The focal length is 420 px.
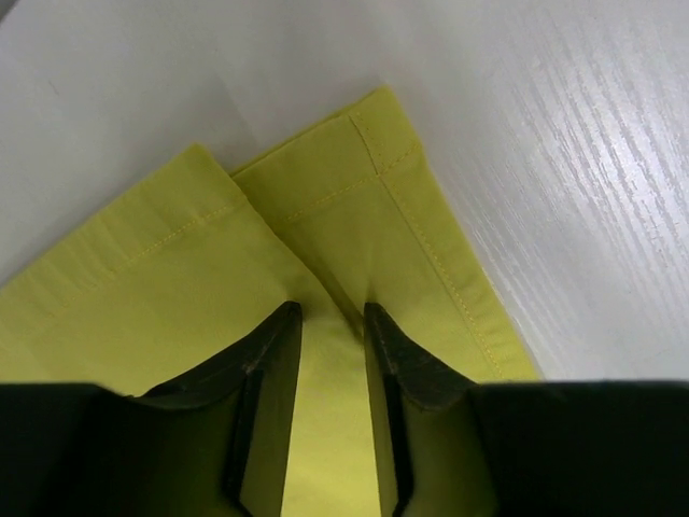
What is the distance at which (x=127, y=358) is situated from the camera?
0.17 metres

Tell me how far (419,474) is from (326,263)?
90mm

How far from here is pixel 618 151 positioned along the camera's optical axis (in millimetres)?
113

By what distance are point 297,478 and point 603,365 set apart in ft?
0.44

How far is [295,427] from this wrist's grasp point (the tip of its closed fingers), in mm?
58

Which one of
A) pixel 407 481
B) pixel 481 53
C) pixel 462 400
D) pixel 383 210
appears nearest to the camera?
pixel 462 400

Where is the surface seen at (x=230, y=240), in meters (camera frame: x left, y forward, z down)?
(0.039, 0.141, -0.008)

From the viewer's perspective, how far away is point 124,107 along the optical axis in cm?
13.2

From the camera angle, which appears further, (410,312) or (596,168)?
(410,312)

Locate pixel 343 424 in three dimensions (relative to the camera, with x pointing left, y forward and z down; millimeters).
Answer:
(1, 169, 65)

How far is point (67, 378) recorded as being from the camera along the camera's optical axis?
0.18 meters

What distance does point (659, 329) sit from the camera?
0.13 m

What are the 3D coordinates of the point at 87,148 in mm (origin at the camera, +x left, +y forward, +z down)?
(88, 141, -39)

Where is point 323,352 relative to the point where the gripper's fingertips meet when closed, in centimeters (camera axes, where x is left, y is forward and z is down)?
(0.3, 0.5, 1.6)

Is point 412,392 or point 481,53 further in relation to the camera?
point 481,53

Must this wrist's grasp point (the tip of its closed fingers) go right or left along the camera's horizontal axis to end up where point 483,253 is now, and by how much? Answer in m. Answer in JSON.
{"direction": "right", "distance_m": 0.049}

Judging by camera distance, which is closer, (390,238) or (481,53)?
(481,53)

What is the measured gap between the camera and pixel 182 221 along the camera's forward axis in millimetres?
140

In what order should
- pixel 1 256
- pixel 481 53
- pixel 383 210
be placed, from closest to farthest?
pixel 481 53, pixel 383 210, pixel 1 256

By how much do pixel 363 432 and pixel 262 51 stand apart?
14.1cm

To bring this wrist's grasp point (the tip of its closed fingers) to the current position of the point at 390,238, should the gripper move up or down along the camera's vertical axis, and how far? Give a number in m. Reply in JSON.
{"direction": "up", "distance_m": 0.024}

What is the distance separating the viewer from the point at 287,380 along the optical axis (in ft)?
0.37

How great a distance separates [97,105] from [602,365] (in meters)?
0.19

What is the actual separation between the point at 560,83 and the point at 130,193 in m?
0.13

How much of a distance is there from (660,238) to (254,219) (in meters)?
0.12

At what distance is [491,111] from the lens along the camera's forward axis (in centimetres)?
11.4

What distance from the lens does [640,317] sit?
5.25 inches
